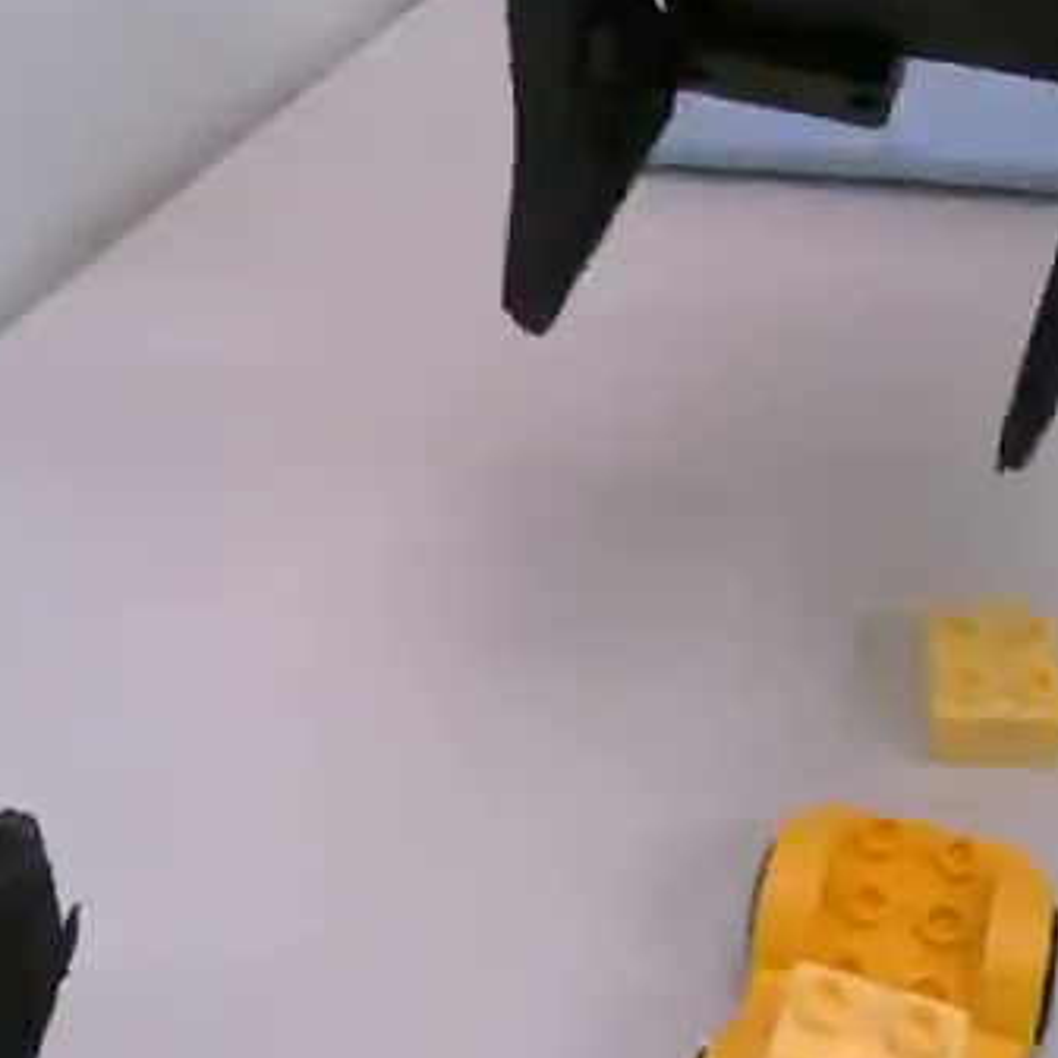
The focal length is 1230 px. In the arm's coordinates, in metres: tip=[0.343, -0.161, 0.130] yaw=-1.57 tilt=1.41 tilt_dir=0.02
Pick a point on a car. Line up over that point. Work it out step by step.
Car: pixel (908, 898)
Where the gripper would land: below the picture
Error right in the picture ~ 0.032 m
Error up in the picture ~ 0.090 m
Picture right, in the arm's axes = (cos(yaw), sin(yaw)) = (cos(-1.57), sin(-1.57)) = (0.001, -1.000)
Picture up, in the arm's axes = (-sin(yaw), cos(yaw)) = (1.000, 0.001)
Move = error right * picture right + error up * picture up = 0.032 * (0.001, -1.000) + 0.090 * (1.000, 0.001) = (0.090, -0.032) m
Goal = tip + move = (0.343, -0.161) + (0.090, -0.032) = (0.433, -0.193) m
Length of the move = sqrt(0.090**2 + (-0.032)**2) = 0.096 m
Already lined up (within 0.02 m)? 0.096 >= 0.02, so no
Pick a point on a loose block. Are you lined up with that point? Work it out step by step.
Loose block: pixel (1002, 688)
Where the gripper would land: below the picture
Error right in the picture ~ 0.064 m
Error up in the picture ~ 0.147 m
Picture right, in the arm's axes = (cos(yaw), sin(yaw)) = (cos(-1.57), sin(-1.57)) = (0.001, -1.000)
Picture up, in the arm's axes = (-sin(yaw), cos(yaw)) = (1.000, 0.001)
Move = error right * picture right + error up * picture up = 0.064 * (0.001, -1.000) + 0.147 * (1.000, 0.001) = (0.147, -0.064) m
Goal = tip + move = (0.343, -0.161) + (0.147, -0.064) = (0.490, -0.225) m
Length of the move = sqrt(0.147**2 + (-0.064)**2) = 0.160 m
Lined up (within 0.02 m)? 0.160 >= 0.02, so no
